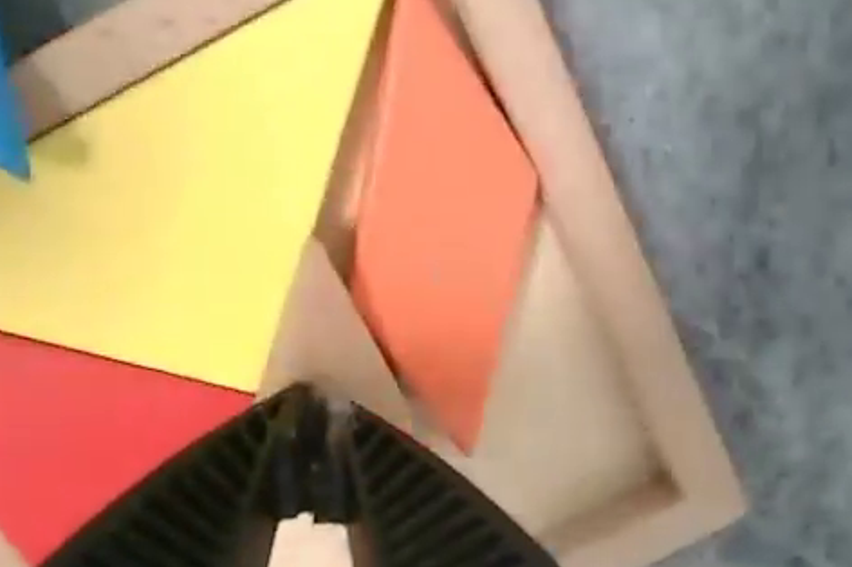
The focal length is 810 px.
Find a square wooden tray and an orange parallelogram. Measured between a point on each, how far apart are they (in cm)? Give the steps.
Square wooden tray: pixel (625, 302), depth ≈ 13.3 cm
Orange parallelogram: pixel (446, 233), depth ≈ 12.3 cm
Difference in the image plane ≈ 3.2 cm
Depth difference = 13.3 - 12.3 = 1.0 cm
Distance = √(difference in the image plane² + depth difference²) = √(3.2² + 1.0²) = 3.4 cm
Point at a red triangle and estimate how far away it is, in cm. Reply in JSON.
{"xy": [31, 414], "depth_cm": 12.6}
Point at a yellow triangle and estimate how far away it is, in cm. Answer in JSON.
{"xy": [174, 213], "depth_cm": 11.8}
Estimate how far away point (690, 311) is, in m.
0.139
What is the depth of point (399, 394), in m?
0.130
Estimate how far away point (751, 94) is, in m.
0.129
